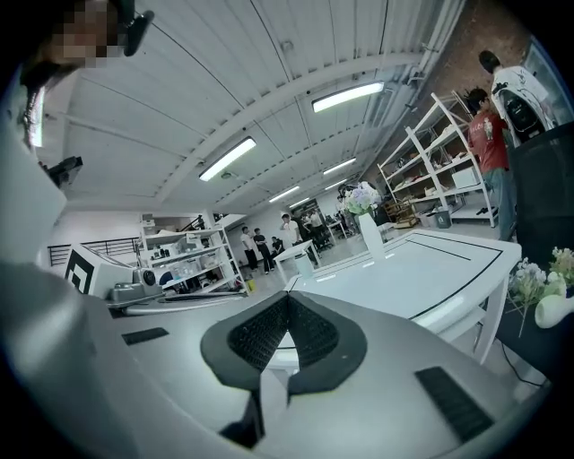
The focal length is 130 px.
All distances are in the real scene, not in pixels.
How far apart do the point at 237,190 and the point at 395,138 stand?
4868 millimetres

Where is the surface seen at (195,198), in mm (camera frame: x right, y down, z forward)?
(-2548, -709, 3256)

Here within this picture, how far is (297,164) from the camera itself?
12.527 feet

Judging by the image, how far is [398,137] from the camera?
2709 millimetres

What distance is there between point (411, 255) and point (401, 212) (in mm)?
3534

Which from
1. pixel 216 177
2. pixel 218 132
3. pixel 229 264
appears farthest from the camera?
pixel 229 264

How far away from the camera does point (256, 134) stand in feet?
7.088

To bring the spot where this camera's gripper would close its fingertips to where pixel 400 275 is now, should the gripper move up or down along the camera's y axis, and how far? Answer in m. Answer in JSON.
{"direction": "down", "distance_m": 0.107}

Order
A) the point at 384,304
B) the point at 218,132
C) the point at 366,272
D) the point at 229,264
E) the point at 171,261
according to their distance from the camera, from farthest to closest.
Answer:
1. the point at 229,264
2. the point at 171,261
3. the point at 218,132
4. the point at 366,272
5. the point at 384,304

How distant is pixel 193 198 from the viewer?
10.529 ft

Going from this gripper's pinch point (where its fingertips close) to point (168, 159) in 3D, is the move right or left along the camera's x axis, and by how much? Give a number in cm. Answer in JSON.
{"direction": "left", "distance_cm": 193.7}

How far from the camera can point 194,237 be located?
94.87 inches

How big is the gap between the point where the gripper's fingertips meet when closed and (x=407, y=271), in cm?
45.7

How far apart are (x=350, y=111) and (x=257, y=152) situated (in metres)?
2.176

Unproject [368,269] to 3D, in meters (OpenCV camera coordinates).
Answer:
(0.325, 0.184, 0.496)

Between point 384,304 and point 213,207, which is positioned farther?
point 213,207

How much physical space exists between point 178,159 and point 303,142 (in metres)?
2.626

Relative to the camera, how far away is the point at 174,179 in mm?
2023

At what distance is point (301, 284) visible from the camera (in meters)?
0.636

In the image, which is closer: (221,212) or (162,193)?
(162,193)

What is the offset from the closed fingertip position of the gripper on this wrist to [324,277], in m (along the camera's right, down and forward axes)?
(0.180, 0.204, 0.517)

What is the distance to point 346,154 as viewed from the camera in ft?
14.099

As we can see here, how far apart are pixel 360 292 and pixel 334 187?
4768 millimetres

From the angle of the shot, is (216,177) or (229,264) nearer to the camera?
(216,177)

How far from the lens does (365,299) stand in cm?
33.0

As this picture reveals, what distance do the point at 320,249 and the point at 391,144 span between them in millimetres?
4180

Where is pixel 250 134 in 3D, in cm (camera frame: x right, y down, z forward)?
(-66.5, -157.8, 209.6)
